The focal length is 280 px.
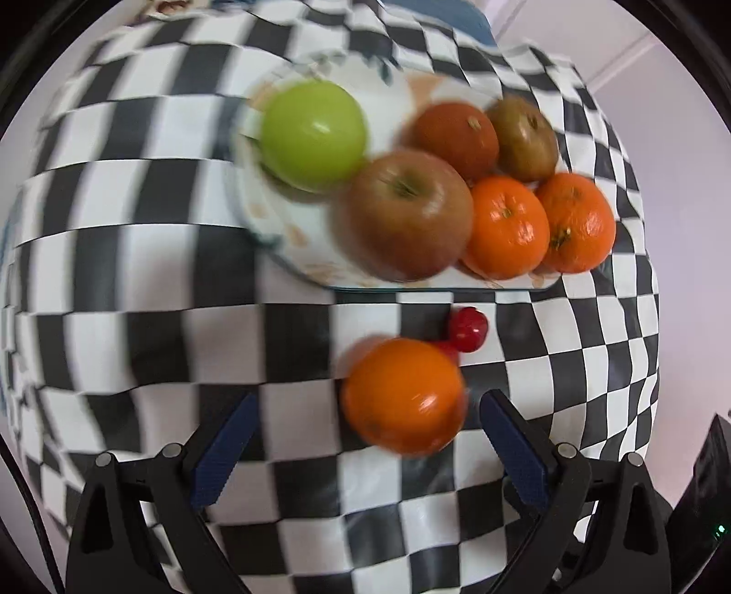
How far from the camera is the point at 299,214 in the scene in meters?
0.138

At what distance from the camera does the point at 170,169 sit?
0.354ft

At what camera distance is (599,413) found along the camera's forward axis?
164 mm

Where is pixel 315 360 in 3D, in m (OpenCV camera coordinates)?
(-0.027, 0.025, 0.137)

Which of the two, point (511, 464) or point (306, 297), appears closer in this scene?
point (511, 464)

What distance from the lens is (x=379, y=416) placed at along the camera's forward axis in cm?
11.7

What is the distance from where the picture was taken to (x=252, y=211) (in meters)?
0.126

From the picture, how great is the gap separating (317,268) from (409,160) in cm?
6.8

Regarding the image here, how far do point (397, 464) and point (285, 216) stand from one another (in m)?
0.147

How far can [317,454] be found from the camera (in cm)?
12.9

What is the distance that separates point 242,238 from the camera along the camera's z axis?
0.128 meters

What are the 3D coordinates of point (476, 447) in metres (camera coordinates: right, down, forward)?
(0.066, 0.085, 0.149)

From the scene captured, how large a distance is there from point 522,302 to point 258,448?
0.616 feet

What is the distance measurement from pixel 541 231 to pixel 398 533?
0.199 m

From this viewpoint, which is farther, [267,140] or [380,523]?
[380,523]

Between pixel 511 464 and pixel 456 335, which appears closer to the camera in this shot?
pixel 511 464

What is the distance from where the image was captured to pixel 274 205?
5.08 inches
